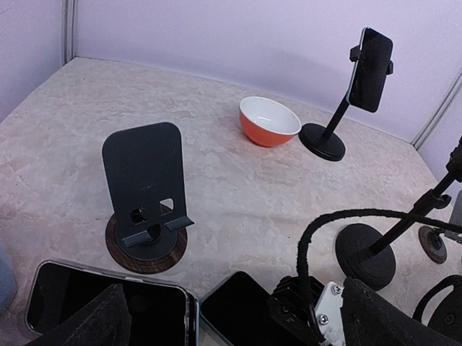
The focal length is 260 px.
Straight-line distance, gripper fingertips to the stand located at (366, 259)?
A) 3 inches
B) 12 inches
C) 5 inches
B
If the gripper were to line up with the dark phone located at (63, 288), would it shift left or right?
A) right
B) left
B
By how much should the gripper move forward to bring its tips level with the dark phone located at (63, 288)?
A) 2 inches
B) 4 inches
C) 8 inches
A
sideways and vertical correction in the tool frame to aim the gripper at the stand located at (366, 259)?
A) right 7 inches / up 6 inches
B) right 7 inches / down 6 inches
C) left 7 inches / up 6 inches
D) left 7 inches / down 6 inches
B
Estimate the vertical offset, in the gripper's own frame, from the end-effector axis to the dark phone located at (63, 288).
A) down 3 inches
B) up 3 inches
A
